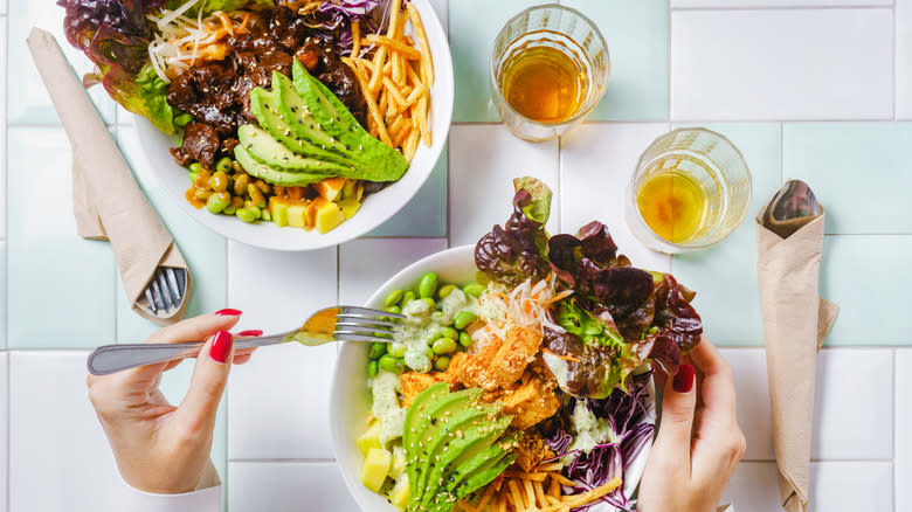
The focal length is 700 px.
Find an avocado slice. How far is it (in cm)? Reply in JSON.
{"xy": [347, 131], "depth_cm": 41.2}
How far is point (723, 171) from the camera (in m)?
0.45
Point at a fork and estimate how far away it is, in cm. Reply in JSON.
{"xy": [303, 334], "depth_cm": 42.8}
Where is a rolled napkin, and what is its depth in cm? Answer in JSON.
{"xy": [106, 185], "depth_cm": 47.0}
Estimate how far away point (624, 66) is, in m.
0.48
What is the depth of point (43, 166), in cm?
49.2
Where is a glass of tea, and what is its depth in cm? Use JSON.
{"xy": [547, 70], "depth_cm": 46.7}
